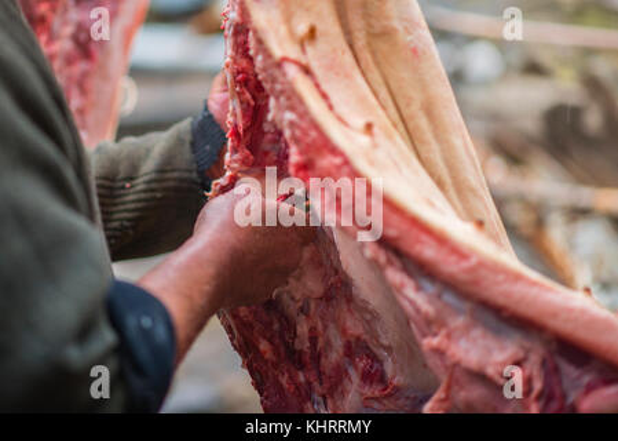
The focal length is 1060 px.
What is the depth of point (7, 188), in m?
0.84
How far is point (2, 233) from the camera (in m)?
0.83
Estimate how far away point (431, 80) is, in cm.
108.3
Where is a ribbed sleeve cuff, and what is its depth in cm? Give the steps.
Location: (143, 345)
Opposite edges: (131, 284), (154, 411)
Span in pixels = sqrt((154 - 131)**2 + (411 - 284)**2) = 129 px
Physical span ~ 11.0 cm
Depth = focal length * physical span / span in pixels = 1060 * 11.0 / 129 = 90.4 cm
